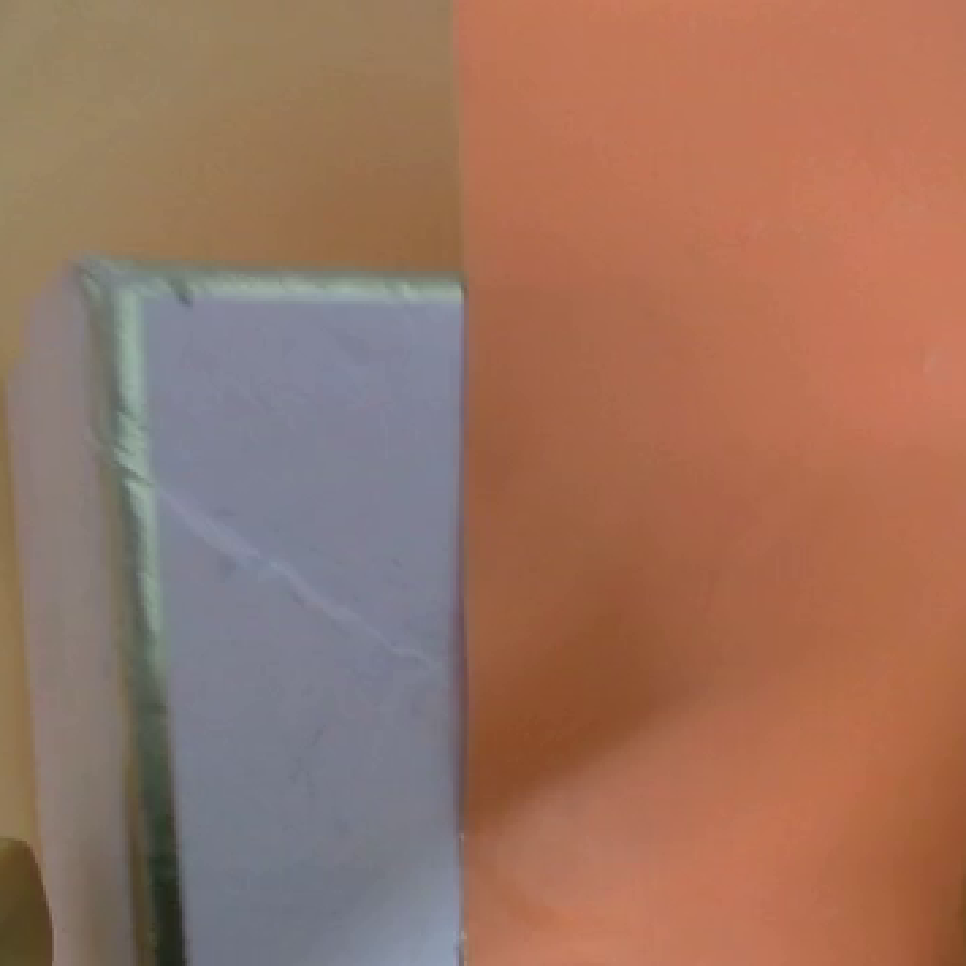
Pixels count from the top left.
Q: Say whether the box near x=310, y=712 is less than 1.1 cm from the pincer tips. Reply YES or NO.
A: NO
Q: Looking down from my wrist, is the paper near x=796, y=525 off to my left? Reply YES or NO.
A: NO
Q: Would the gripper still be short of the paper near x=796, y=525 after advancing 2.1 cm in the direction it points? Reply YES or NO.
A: YES
